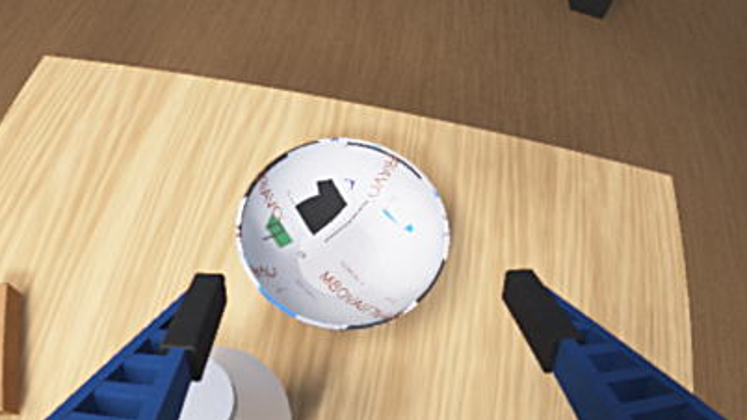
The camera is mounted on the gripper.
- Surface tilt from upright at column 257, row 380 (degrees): 27
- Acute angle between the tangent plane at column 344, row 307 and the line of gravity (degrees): 48
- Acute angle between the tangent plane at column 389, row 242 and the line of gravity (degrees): 51
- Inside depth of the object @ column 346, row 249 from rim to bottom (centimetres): 5.2
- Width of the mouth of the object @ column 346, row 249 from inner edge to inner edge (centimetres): 13.7
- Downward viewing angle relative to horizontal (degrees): 60
